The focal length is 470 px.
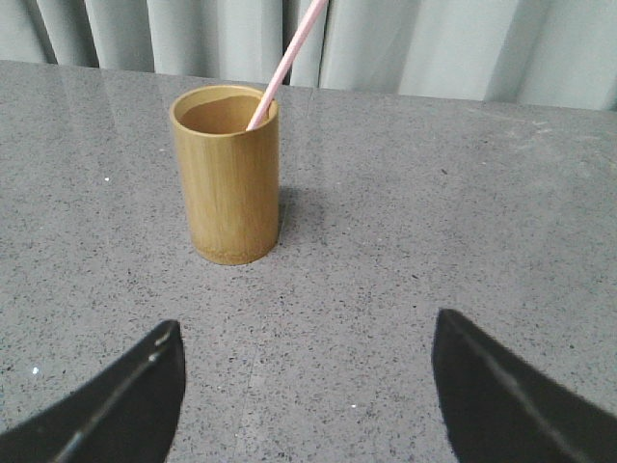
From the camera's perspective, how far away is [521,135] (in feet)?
1.993

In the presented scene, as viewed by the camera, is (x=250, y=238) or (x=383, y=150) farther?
(x=383, y=150)

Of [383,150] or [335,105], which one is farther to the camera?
[335,105]

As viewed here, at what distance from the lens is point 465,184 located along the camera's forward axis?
1.707 feet

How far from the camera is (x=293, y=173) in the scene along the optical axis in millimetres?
522

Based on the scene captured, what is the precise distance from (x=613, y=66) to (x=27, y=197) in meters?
0.723

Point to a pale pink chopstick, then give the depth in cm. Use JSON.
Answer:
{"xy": [287, 60], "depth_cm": 35.4}

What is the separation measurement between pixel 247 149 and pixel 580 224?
13.73 inches

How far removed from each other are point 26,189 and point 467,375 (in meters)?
0.497

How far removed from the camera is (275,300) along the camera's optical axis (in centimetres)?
38.2

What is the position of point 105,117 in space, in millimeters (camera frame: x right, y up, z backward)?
(-248, 128, -595)

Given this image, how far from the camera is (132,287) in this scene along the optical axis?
0.386 meters

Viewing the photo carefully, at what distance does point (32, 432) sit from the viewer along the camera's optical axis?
7.0 centimetres

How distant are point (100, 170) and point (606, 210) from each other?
0.532 metres

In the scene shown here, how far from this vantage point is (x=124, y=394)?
0.268 ft

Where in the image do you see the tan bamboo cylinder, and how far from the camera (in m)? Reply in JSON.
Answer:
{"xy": [228, 174], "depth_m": 0.343}

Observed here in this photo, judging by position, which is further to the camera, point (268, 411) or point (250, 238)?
point (250, 238)

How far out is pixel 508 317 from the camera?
0.381m

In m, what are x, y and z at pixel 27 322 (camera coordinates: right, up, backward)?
(-0.207, -0.076, -0.357)
